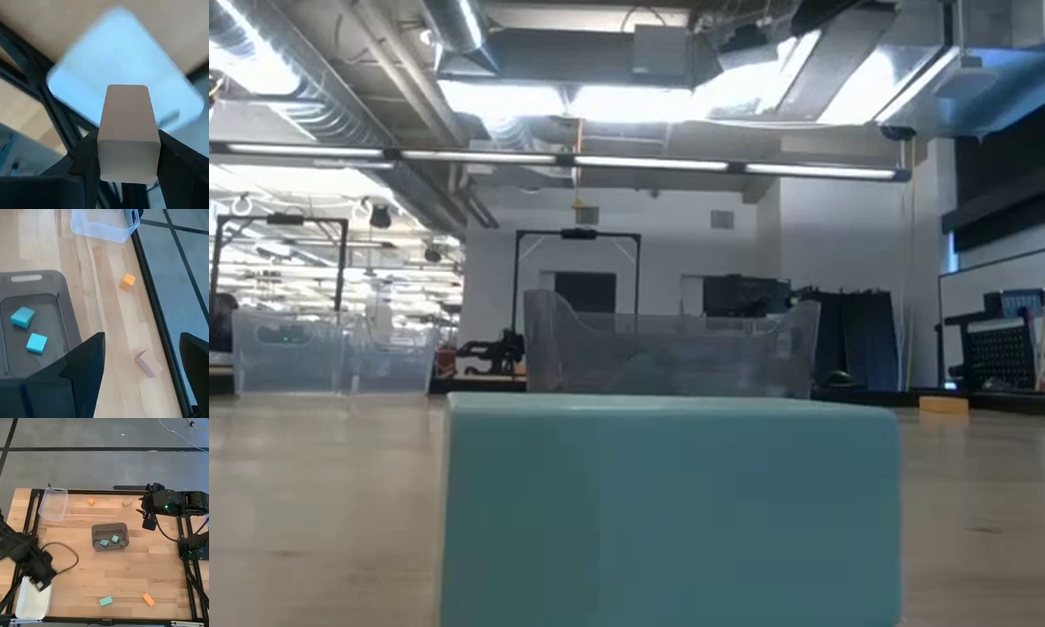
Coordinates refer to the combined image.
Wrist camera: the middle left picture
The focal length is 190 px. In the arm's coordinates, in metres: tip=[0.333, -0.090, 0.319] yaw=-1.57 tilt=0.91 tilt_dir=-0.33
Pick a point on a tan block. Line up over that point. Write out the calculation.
Tan block: at (148, 362)
Where the gripper would land: (64, 391)
Offset right in the picture ≈ 0.184 m
Offset up in the picture ≈ 0.069 m
Picture right, in the arm's axes = (cos(yaw), sin(yaw)) = (cos(-1.57), sin(-1.57)) = (0.001, -1.000)
Picture up, in the arm's axes = (-sin(yaw), cos(yaw)) = (1.000, 0.001)
Move = offset right × picture right + offset up × picture up = 0.184 × (0.001, -1.000) + 0.069 × (1.000, 0.001) = (0.069, -0.184) m
Goal = tip + move = (0.333, -0.090) + (0.069, -0.184) = (0.402, -0.274) m
Distance to move = √(0.069² + (-0.184)²) = 0.197 m
Already lined up (within 0.02 m)? 0.197 ≥ 0.02, so no
